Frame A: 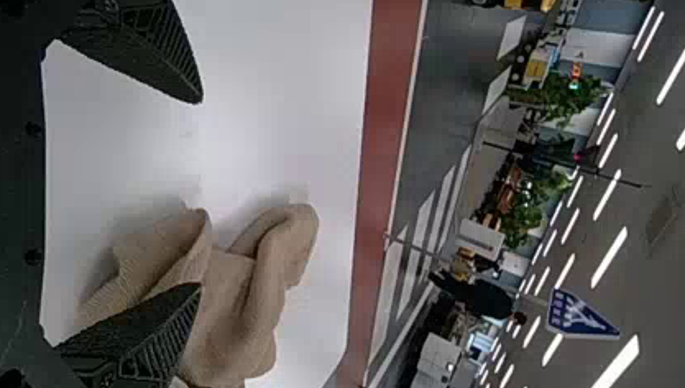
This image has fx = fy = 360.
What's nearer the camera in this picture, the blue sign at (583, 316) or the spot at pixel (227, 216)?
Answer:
spot at pixel (227, 216)
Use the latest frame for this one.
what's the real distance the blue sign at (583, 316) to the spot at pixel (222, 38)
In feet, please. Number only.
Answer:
11.0
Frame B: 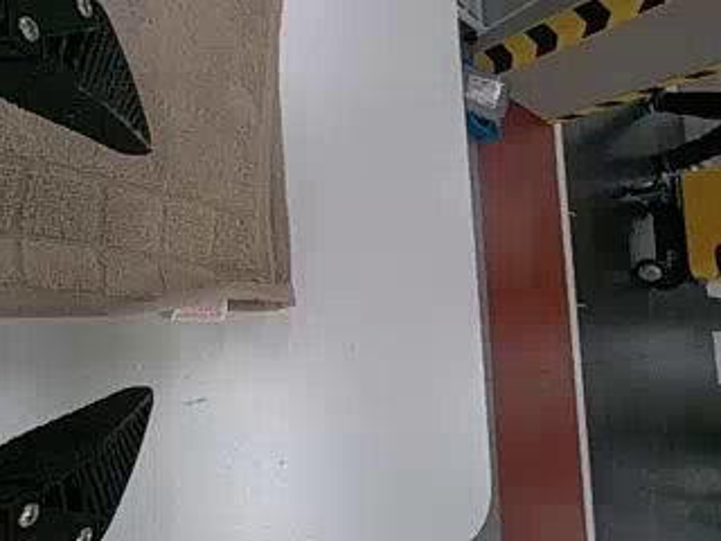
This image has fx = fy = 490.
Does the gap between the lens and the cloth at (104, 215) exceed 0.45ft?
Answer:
Yep.
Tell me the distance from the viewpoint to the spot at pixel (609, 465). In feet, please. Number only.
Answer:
9.4
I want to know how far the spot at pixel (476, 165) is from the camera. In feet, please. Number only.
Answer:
6.9
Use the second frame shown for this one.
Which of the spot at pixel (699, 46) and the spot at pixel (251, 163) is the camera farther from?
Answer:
spot at pixel (699, 46)
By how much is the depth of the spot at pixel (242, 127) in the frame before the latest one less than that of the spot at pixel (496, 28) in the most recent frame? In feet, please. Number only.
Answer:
5.7
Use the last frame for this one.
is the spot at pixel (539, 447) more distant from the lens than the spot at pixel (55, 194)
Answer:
Yep.
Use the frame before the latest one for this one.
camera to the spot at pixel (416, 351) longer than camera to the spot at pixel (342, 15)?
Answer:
Yep.
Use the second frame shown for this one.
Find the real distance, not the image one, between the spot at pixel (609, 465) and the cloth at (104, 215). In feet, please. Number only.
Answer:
10.7
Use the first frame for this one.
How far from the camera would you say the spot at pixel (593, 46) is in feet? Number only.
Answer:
39.8
